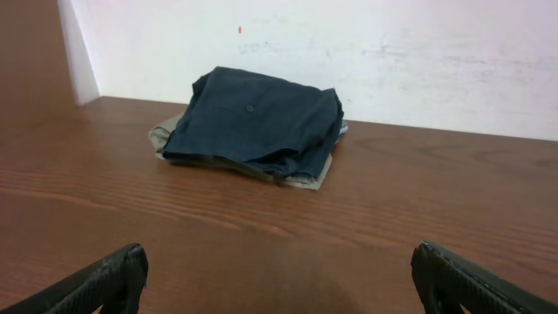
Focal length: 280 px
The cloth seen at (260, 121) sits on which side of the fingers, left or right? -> I'd say left.
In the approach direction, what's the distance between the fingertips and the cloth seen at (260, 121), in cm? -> Estimated 34.1 cm.
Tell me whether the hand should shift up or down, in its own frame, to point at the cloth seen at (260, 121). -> It's down in the gripper's frame.
